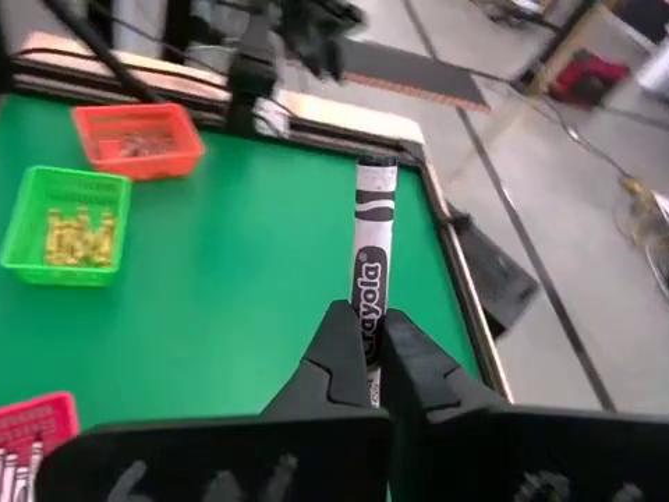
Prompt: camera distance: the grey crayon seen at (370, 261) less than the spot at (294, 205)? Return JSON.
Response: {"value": true}

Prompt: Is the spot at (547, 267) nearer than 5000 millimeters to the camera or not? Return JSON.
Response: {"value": true}

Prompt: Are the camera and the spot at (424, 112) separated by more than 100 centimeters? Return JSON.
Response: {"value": true}

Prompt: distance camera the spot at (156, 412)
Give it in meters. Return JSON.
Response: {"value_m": 0.49}

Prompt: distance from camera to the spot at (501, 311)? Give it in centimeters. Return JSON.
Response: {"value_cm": 111}

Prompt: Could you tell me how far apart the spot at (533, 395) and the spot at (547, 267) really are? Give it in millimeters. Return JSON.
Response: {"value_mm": 766}

